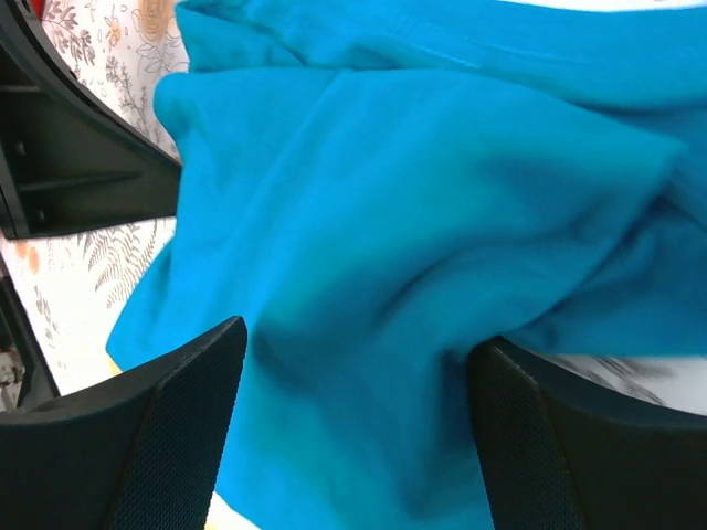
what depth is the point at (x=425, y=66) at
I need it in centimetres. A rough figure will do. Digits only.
14
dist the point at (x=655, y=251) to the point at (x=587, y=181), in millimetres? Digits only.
26
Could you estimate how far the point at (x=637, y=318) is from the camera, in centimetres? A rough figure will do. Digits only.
11
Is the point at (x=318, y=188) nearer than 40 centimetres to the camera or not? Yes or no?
yes
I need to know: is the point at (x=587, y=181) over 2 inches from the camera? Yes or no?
yes
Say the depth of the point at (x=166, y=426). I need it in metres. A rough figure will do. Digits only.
0.09
